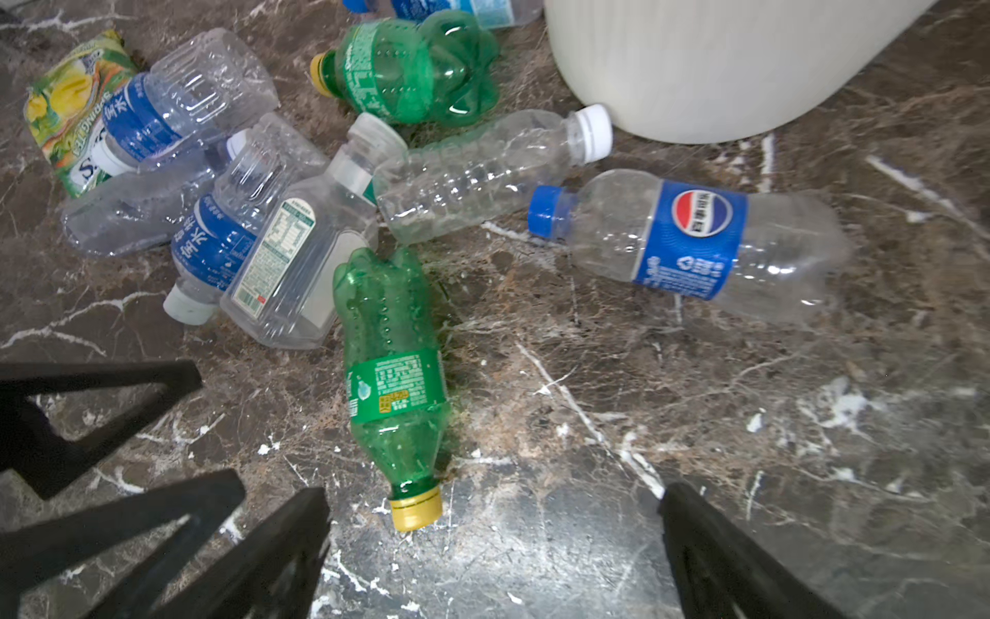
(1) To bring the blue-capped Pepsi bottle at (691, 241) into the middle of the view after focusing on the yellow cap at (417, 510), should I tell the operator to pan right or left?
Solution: right
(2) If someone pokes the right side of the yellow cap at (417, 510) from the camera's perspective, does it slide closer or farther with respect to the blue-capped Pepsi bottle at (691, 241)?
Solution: farther
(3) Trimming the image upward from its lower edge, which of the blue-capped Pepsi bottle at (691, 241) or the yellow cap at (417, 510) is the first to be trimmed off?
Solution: the yellow cap
